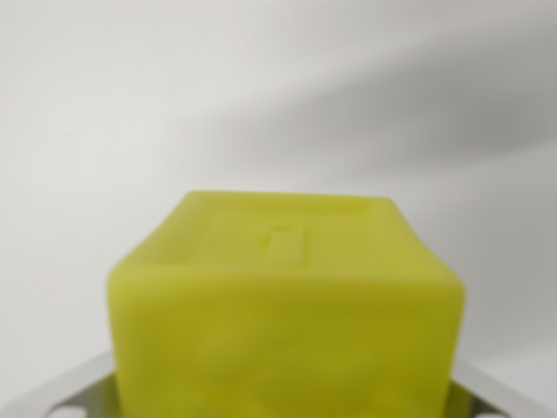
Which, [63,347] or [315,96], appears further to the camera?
[63,347]

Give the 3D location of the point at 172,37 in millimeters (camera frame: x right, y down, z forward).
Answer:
(-70, -106, 273)

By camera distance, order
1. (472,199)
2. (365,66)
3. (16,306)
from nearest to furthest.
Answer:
1. (365,66)
2. (472,199)
3. (16,306)

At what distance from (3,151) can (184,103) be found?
12.7 cm

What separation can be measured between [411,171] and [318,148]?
0.212ft

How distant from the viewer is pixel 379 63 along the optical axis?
0.28 m

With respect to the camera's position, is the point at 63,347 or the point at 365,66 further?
the point at 63,347

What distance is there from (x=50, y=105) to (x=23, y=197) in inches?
2.64

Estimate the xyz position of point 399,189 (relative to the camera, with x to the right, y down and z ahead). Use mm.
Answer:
(78, -14, 300)

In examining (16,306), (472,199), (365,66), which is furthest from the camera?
(16,306)

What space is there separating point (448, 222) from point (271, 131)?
137 millimetres

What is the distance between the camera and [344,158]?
0.964ft

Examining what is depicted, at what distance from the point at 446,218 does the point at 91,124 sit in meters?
0.24

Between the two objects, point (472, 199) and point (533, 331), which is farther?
point (533, 331)

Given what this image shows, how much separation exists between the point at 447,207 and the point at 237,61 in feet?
0.56

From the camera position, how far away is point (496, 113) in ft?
0.93

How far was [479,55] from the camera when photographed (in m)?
0.28

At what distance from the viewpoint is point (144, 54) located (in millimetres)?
276

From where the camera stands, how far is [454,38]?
0.893 feet

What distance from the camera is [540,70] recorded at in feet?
0.91

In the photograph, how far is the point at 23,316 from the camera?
1.084ft

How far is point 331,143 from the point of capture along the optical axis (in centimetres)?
29.1

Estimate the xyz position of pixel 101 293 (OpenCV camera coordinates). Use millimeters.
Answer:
(-135, 60, 324)
